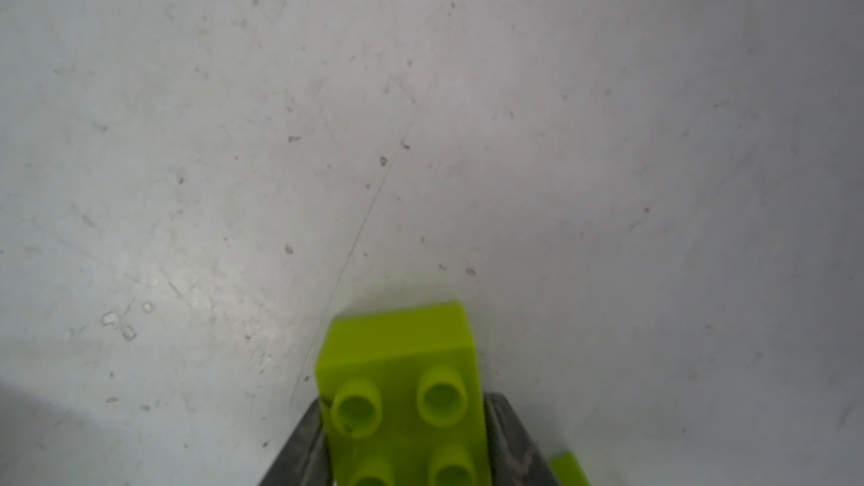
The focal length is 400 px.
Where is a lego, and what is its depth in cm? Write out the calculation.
Pixel: (395, 366)
Edges: (323, 421), (482, 399)
Apparent size = sqrt((482 - 323)**2 + (421 - 399)**2) = 161 px
True size ~ 3.2 cm
Depth = focal length * true size / apparent size = 400 * 3.2 / 161 = 8.0 cm
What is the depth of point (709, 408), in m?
0.100
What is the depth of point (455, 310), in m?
0.090
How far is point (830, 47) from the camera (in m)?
0.087
